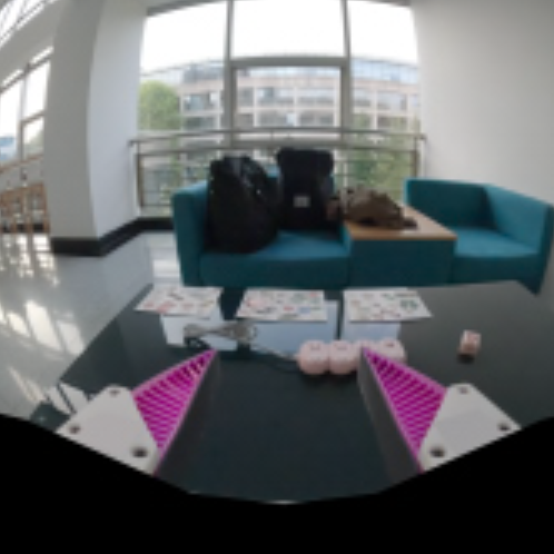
What's the camera's distance to point (x=255, y=58), in metres?
2.62 meters.
How far does point (x=278, y=211) lie from the point of view of this shot, in metres?
1.43 meters.
Judge whether point (x=91, y=85) lies more than 0.92 meters away from the camera.
Yes.
